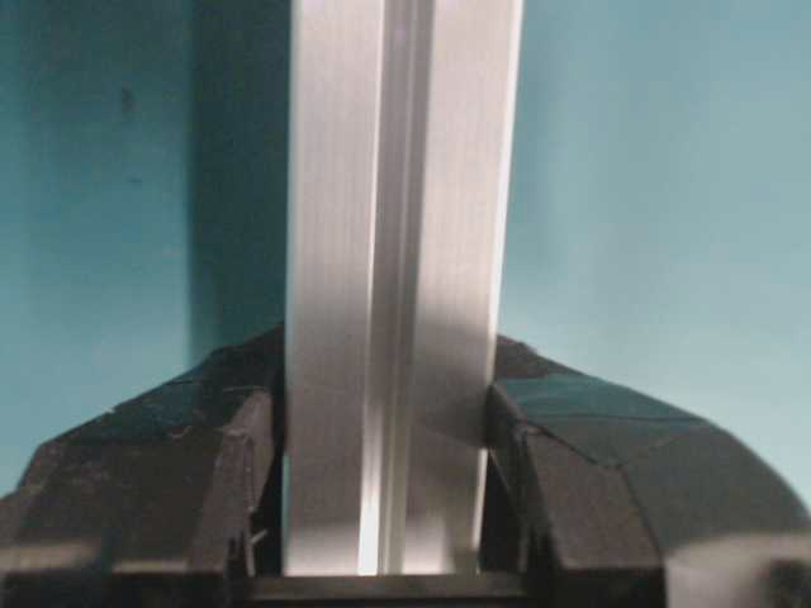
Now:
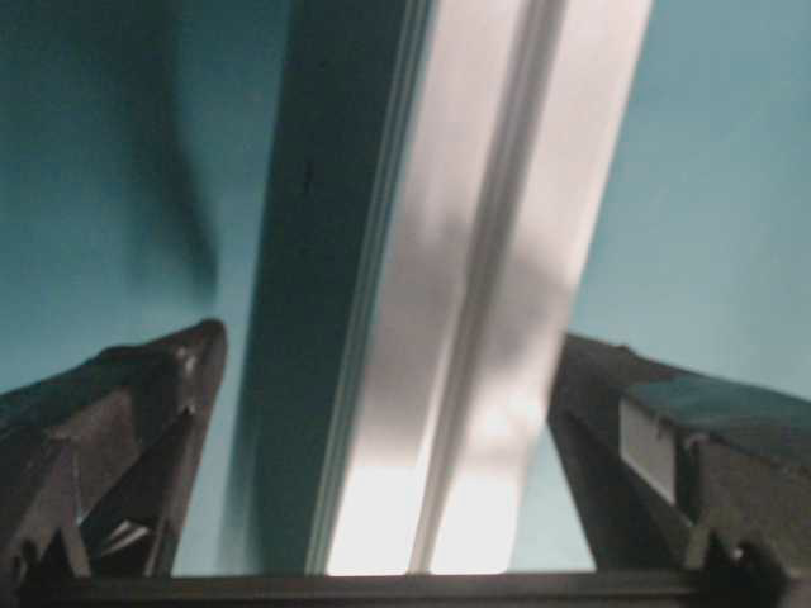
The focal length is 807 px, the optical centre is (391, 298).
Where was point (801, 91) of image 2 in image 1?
out of view
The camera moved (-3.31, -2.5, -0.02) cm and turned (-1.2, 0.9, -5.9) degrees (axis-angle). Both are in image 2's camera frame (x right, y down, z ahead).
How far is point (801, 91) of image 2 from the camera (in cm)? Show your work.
Same point in image 1: out of view, so can't triangulate
Estimated depth ~ 19.0 cm
